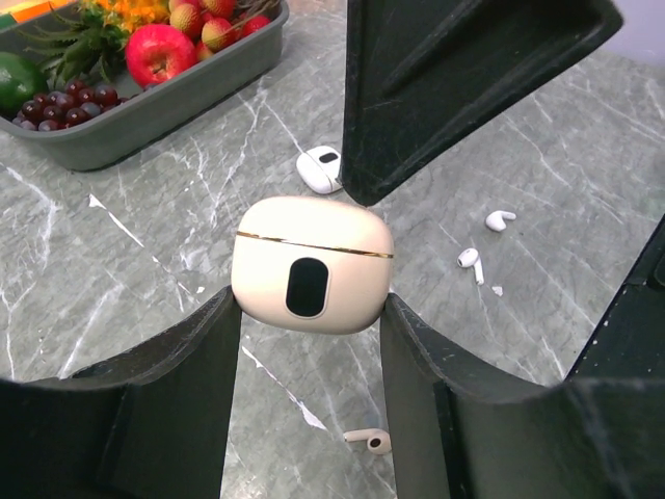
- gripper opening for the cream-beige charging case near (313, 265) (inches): 2.0
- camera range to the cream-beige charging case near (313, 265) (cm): 12.6
